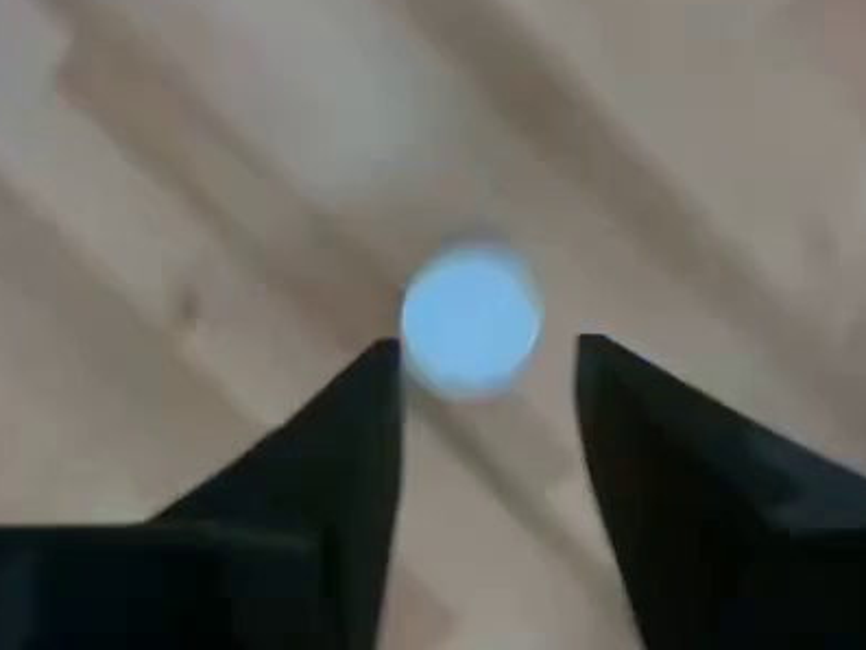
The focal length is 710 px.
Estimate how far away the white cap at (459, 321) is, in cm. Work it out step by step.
True size ~ 2.7 cm
Edges: (402, 321), (539, 321)
Size in pixels = 539 - 402 = 137 px
Distance from the camera = focal length * true size / size in pixels = 710 * 2.7 / 137 = 14.0 cm
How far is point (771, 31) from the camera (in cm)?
18.5
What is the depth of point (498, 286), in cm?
14.4
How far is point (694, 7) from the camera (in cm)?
18.6
